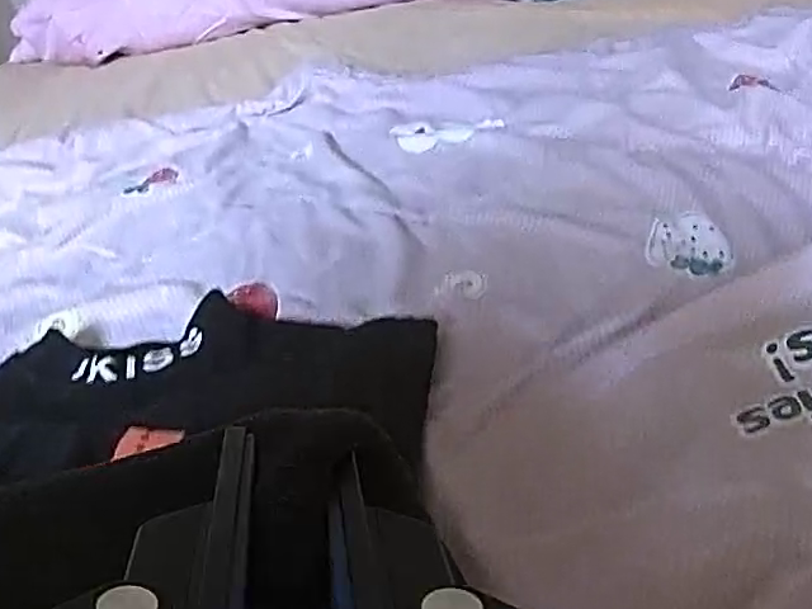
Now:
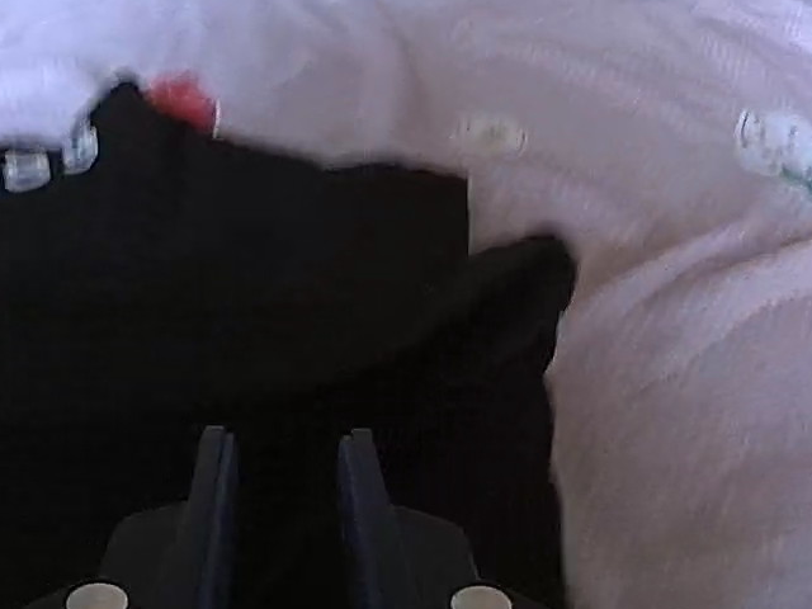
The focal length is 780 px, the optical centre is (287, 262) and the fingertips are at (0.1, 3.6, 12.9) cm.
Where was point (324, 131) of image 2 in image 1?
[348, 304]
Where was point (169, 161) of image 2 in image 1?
[248, 339]
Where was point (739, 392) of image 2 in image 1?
[617, 426]
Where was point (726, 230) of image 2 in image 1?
[622, 314]
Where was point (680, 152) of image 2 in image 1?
[599, 265]
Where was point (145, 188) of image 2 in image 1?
[233, 359]
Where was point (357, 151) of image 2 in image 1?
[369, 314]
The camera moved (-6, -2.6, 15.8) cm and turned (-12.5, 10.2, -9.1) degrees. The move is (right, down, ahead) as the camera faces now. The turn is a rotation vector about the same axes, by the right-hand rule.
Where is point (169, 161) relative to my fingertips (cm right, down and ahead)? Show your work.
Same point in image 1: (248, 339)
Lens distortion: small
Corrected for the turn = (248, 339) rotated by (12.5, -10.2, 9.1) degrees = (107, 149)
Disparity in x = 107 − 169 = -62 px
Pixels from centre = 107 − 287 = -180 px
Depth = (focal length × move right − pixels from centre × move ahead) / disparity = (780 × (-6) − (-180) × 15.8) / (-62) = (-4680 − (-2844)) / (-62) = -1836 / (-62) = 29.6 cm
Right of the camera = (x − centre x) × depth / focal length = (169 − 287) × 29.6 / 780 = -4.5 cm
Down from the camera = (y − centre y) × depth / focal length = (161 − 262) × 29.6 / 780 = -3.8 cm
From the fingertips = (right, down, depth) − fingertips = (-4.5, -3.8, 29.6) − (0.1, 3.6, 12.9) = (-4.6, -7.4, 16.7) cm
Is that point where the fingertips would close? no
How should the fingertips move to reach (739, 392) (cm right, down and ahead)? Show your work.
Same point in image 1: (617, 426)
Lens distortion: too large to triangulate
Estimated depth ≈ 22.0 cm
Right of the camera ≈ 14.7 cm
Down from the camera ≈ 4.2 cm
From the fingertips = (right, down, depth) − fingertips = (14.7, 4.2, 22.0) − (0.1, 3.6, 12.9) = (14.6, 0.6, 9.1) cm
Is that point where the fingertips would close? no
